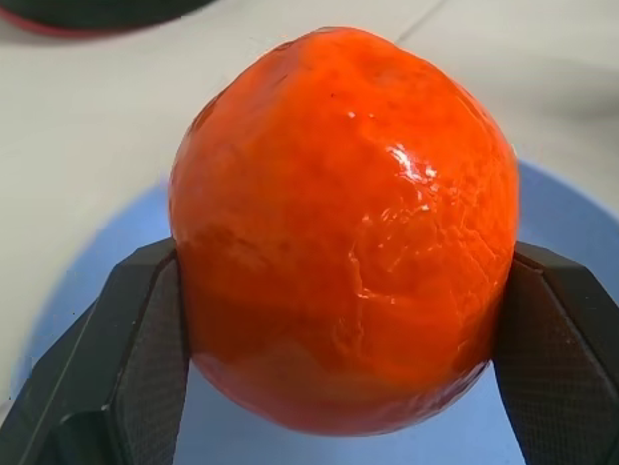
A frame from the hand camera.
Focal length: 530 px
Operator: Point to the plate, then give the depth in cm.
Robot: column 593, row 220, 19 centimeters
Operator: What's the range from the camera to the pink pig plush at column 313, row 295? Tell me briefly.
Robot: There isn't a pink pig plush in this view.
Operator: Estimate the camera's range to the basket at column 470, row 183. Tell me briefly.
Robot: I can't spot any basket.
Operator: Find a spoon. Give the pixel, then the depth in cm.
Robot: I don't see any spoon in this image.
